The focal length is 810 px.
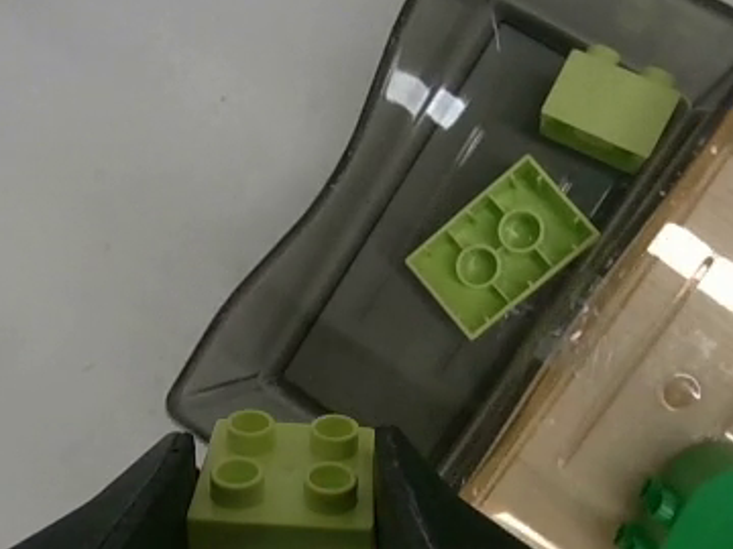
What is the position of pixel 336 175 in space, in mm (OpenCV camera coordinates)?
(-9, -28, 233)

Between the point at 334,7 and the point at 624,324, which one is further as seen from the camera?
the point at 334,7

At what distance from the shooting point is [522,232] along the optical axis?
0.796 feet

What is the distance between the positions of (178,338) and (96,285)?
1.49 inches

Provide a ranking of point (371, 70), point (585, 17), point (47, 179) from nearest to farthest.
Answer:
point (585, 17)
point (371, 70)
point (47, 179)

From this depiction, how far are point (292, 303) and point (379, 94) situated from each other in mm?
80

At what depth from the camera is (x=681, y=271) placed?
253 mm

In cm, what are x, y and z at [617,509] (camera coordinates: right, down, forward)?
(8.0, 7.5, 25.5)

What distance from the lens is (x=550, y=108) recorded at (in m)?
0.23

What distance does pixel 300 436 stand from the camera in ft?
0.48

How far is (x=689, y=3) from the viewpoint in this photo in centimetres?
19.4

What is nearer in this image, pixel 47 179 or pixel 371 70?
pixel 371 70

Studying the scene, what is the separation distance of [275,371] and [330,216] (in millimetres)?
61

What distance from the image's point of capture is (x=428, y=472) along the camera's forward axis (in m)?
0.12

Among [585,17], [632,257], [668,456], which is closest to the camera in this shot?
[632,257]

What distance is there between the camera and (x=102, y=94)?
29.5 centimetres

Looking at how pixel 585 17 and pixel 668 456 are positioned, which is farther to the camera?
pixel 668 456

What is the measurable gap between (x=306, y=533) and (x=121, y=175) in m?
0.20

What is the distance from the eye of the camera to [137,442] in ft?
0.95

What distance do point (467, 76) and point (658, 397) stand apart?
11.8 centimetres

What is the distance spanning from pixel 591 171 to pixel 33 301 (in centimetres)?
20.5

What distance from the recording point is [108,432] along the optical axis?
292 mm

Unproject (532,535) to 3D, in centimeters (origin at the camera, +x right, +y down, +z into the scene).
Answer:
(5.4, 8.5, 26.0)
